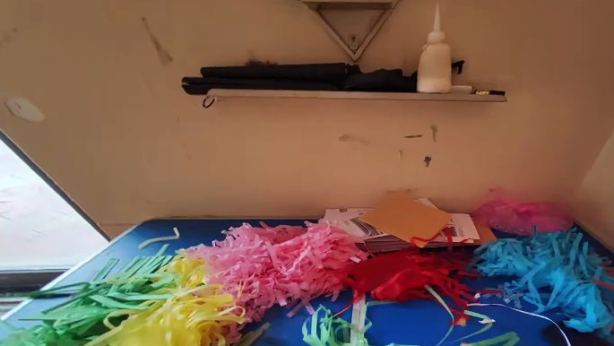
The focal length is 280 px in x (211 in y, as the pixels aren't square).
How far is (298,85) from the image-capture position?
0.633 meters

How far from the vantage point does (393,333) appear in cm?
35.8

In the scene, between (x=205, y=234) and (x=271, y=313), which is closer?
(x=271, y=313)

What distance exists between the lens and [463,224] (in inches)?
24.29

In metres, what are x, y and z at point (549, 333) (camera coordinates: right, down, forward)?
(0.378, 0.333, 0.303)

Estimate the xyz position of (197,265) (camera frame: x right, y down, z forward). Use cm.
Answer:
(-22.2, 25.7, 63.4)

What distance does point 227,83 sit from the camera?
0.645 m

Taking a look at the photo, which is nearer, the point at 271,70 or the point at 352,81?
the point at 352,81

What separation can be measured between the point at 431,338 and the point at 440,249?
0.256 metres

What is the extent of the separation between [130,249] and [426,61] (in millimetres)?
811

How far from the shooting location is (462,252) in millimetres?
543

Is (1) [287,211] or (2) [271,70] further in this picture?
(1) [287,211]

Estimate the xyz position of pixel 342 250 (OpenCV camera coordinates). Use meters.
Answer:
(0.064, 0.201, 0.543)

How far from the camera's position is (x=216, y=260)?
1.895 ft

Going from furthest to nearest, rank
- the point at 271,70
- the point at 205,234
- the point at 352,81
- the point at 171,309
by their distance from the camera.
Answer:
1. the point at 205,234
2. the point at 271,70
3. the point at 352,81
4. the point at 171,309

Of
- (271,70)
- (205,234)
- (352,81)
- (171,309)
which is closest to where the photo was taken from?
(171,309)

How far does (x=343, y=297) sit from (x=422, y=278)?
0.157 metres

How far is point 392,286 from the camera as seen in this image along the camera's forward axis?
0.449m

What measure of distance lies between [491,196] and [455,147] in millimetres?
193

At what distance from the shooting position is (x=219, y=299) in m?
0.472

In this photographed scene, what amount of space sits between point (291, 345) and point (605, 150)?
2.780ft

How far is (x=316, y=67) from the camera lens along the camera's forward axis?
0.624 m

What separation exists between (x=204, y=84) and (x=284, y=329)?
576 millimetres
